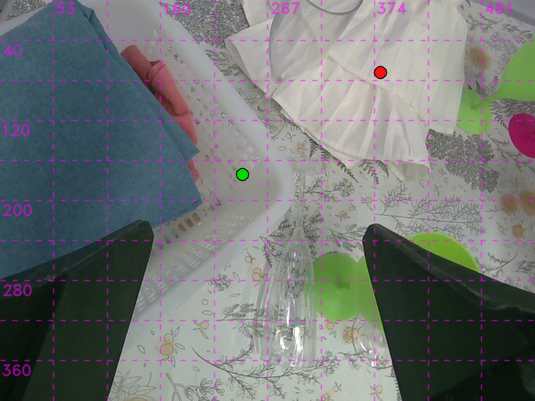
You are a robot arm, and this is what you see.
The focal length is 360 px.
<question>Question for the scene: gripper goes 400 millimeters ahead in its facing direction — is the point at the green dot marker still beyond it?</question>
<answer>Nope.</answer>
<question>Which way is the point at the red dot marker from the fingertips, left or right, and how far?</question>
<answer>152 millimeters to the right.</answer>
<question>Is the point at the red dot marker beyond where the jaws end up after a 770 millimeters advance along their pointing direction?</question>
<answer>Nope.</answer>
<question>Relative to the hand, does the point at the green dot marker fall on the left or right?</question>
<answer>Left.</answer>
